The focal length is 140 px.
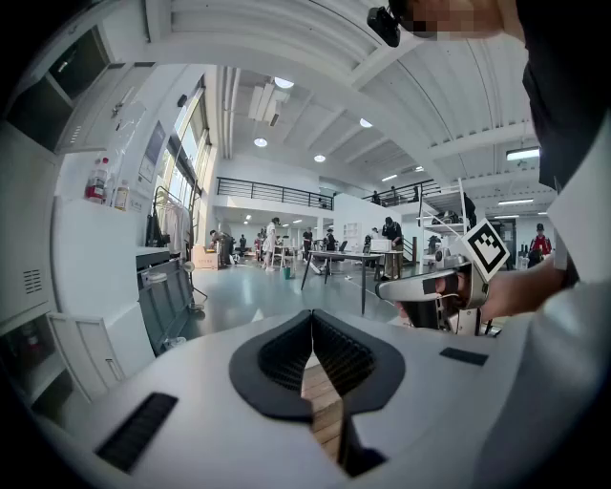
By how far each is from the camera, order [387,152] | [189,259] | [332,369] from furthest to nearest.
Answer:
[387,152], [189,259], [332,369]

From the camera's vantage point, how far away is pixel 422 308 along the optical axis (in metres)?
0.178

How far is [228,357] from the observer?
5.0 centimetres

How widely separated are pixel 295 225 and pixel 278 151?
11.544 ft

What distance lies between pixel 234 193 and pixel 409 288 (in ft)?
21.511

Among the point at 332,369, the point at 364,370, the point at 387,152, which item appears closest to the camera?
the point at 364,370

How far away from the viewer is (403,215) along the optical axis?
529.5 centimetres

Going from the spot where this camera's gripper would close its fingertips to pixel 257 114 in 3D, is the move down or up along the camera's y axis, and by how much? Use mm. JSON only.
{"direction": "up", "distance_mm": 4163}

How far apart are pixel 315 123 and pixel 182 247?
557.7cm

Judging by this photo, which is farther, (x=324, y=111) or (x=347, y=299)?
(x=324, y=111)

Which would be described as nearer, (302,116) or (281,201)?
(302,116)

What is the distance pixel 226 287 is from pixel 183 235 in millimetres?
1181

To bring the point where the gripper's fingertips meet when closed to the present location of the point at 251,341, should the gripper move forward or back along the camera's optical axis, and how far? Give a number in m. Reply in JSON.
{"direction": "back", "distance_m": 0.048}

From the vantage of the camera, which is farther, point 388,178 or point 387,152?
point 388,178

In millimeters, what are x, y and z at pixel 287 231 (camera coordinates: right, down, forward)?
(-879, -421, 6236)

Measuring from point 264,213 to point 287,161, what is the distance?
255.8 centimetres

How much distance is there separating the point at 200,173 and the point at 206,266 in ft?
10.004

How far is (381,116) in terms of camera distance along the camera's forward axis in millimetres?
1362

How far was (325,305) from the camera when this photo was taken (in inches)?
78.53

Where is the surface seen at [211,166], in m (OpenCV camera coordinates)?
(-3.437, -2.661, 4.235)

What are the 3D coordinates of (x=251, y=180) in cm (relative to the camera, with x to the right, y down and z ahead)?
(-244.5, -265.9, 574.1)

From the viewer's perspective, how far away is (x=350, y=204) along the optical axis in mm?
6316

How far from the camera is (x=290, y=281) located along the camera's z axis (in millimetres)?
3142

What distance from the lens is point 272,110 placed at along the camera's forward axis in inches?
133.04

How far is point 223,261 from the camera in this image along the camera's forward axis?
430.1 cm

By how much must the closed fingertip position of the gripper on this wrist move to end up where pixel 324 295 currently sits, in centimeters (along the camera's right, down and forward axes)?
(27.1, 88.7, 227.4)

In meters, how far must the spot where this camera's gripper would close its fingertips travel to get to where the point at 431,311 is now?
0.208
